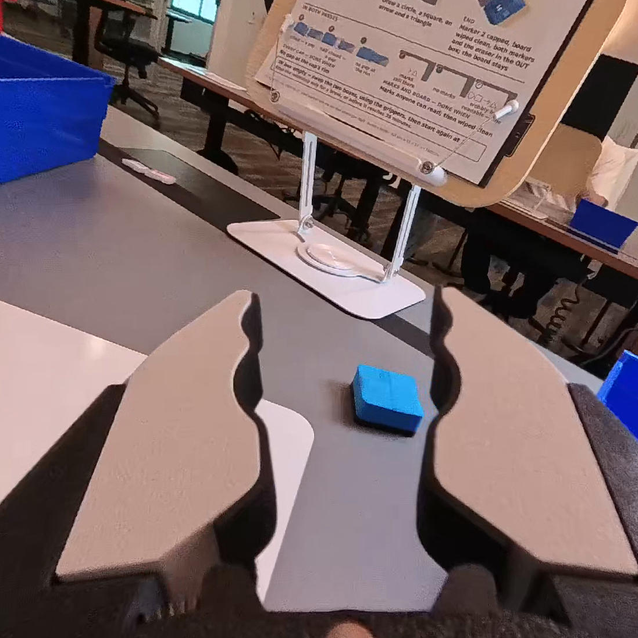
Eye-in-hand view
What's the straight distance from the surface at (602,394) over to the surface at (186,330)?
[A] 291 millimetres
[B] 439 millimetres
A

Which is nearer in depth, the surface at (220,135) or the surface at (164,221)?
[A] the surface at (164,221)
[B] the surface at (220,135)
A

Depth to the surface at (602,394), please.
[A] 617 millimetres
[B] 297 millimetres
[C] 143 millimetres
[D] 1282 millimetres
B

Let me know the depth of the surface at (156,609).
[A] 64 millimetres
[B] 118 millimetres
A

For the surface at (186,330) and the surface at (363,214), which is farther from the camera?
[A] the surface at (363,214)
[B] the surface at (186,330)
A

